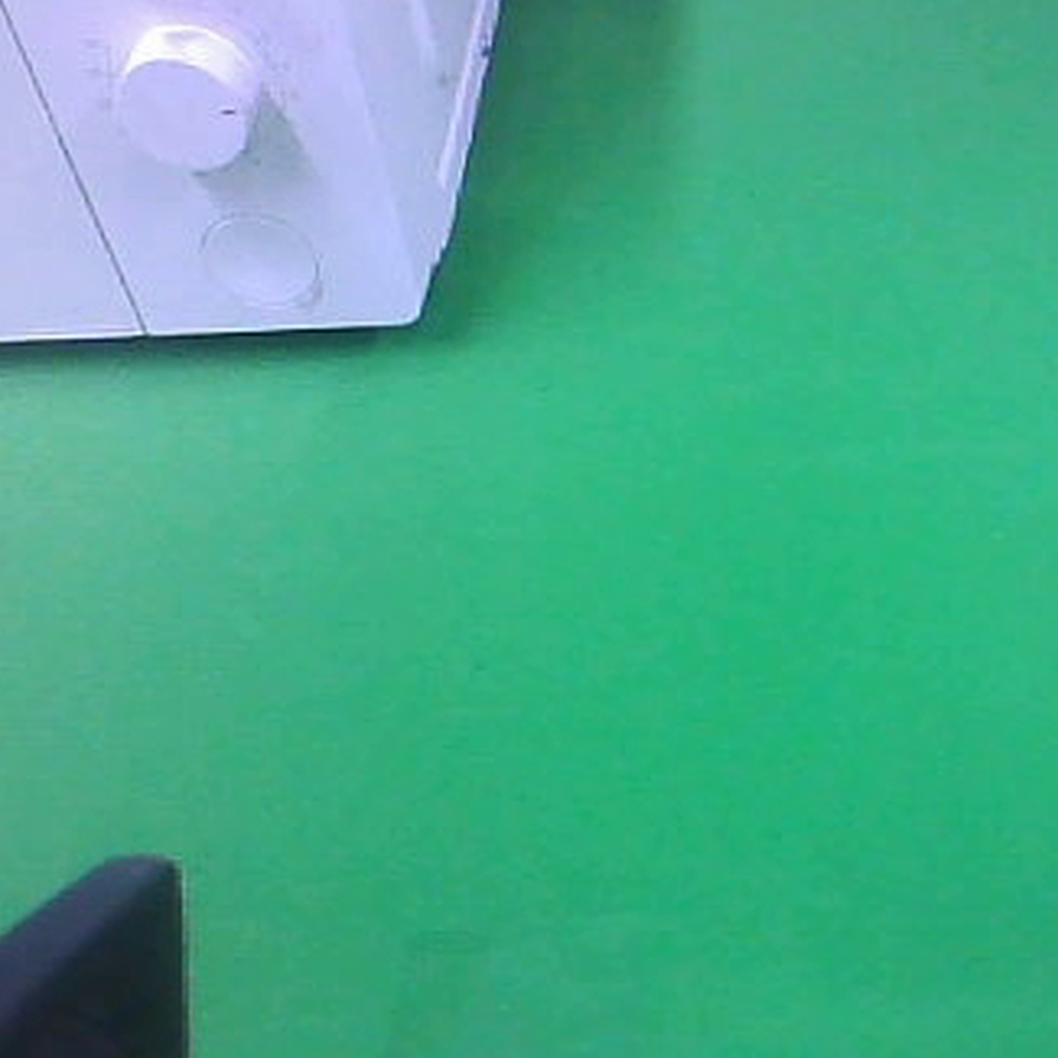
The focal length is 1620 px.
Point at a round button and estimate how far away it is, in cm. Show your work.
Location: (190, 89)
Endpoints: (167, 159), (210, 29)
Apparent size = √((210 - 167)² + (159 - 29)²) = 137 px
Actual size ≈ 3.7 cm
Distance = focal length · actual size / apparent size = 1620 · 3.7 / 137 = 43.8 cm
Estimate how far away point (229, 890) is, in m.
0.416
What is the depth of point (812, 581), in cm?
46.5
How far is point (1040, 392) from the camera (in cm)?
50.6
